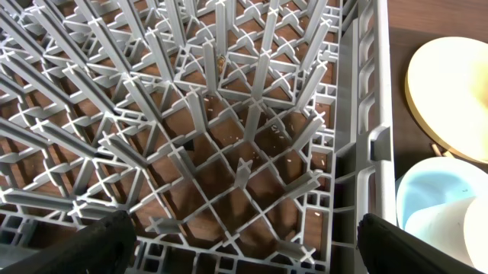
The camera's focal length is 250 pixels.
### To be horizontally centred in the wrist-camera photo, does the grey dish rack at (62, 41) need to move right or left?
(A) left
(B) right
(B) right

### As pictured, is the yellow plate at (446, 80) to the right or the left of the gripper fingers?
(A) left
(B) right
(B) right

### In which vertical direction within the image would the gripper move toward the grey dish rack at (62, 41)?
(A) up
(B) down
(A) up

